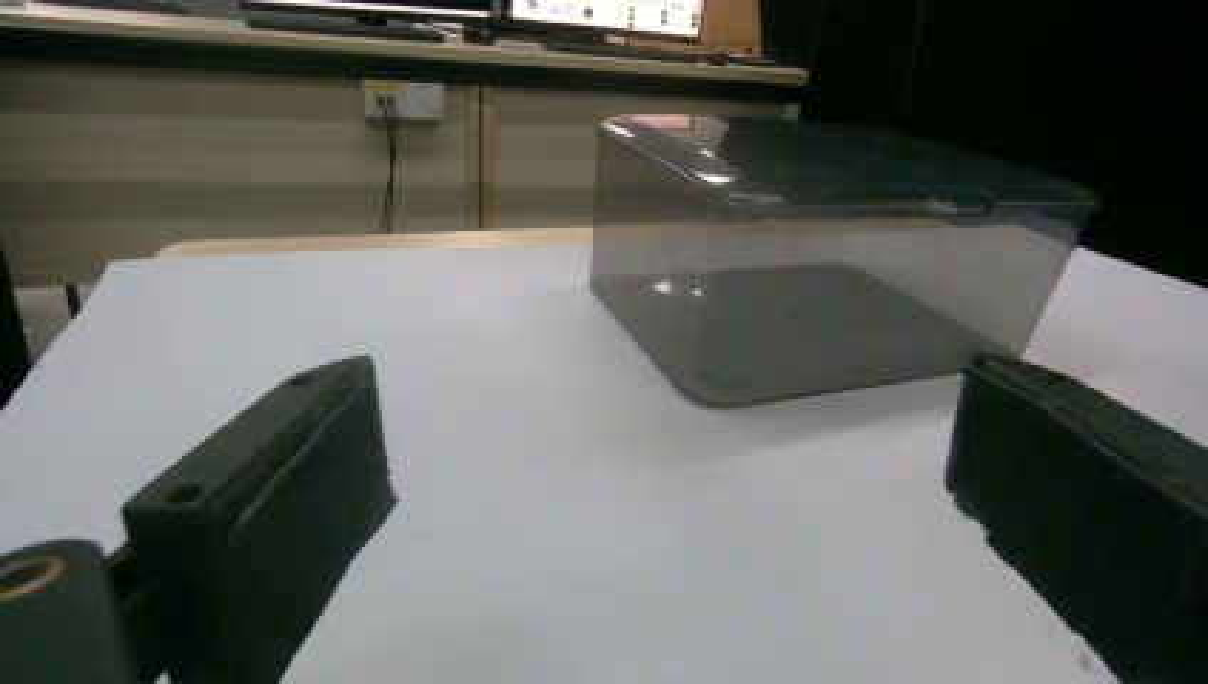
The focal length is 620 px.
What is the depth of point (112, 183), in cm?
120.6
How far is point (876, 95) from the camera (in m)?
1.400
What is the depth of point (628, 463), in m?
0.248
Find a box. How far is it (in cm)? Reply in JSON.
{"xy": [839, 243], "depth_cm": 26.3}
